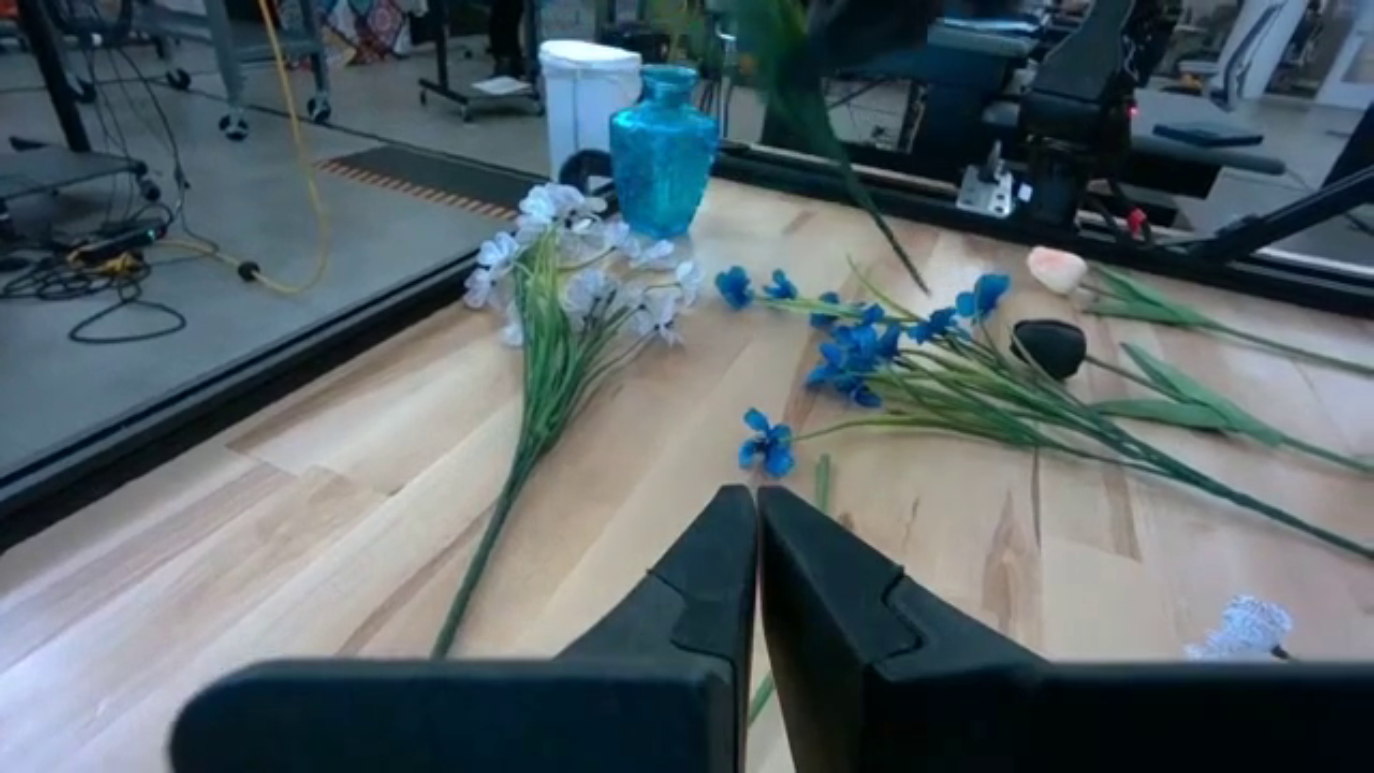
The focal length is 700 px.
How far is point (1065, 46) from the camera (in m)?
0.604
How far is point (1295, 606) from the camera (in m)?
0.295
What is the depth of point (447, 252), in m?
2.613
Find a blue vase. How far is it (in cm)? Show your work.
Position in the image: (666, 136)
Endpoints: (610, 151), (713, 151)
Size in pixels = 713 − 610 = 103 px
Physical size ≈ 8.3 cm
Distance from the camera = focal length × physical size / size in pixels = 700 × 8.3 / 103 = 56.4 cm
